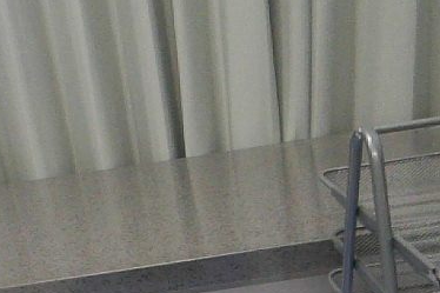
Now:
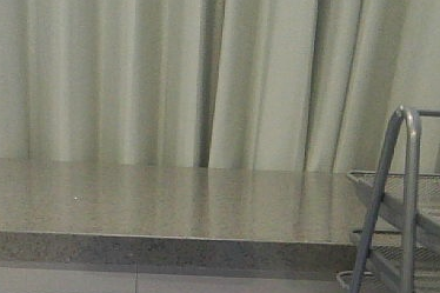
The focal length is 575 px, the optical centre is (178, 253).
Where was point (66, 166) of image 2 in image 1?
[44, 185]
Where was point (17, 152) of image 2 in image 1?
out of view
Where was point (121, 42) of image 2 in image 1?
[74, 49]
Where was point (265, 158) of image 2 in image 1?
[240, 135]
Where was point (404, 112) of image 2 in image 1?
[362, 134]
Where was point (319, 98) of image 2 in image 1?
[285, 67]
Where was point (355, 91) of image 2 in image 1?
[320, 54]
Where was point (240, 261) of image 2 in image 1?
[231, 274]
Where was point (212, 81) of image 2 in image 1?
[173, 71]
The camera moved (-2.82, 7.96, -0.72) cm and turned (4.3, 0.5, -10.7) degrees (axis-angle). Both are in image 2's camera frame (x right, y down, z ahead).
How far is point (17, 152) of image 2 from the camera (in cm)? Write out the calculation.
Match in image 1: out of view, so can't triangulate
Estimated depth ≈ 124.5 cm
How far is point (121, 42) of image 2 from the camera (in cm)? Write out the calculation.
Match in image 1: (74, 49)
Lens distortion: small
Corrected for the turn = (74, 49) rotated by (-4.3, -0.5, 10.7) degrees = (106, 80)
Shift in y = 80 − 42 = 38 px
Pixels from centre = 80 − 253 = -173 px
Depth = (focal length × move down − pixels from centre × move ahead) / shift = (575 × 7.96 − (-173) × (-0.72)) / 38 = (4577 − 124.56) / 38 = 4452.44 / 38 = 117.2 cm
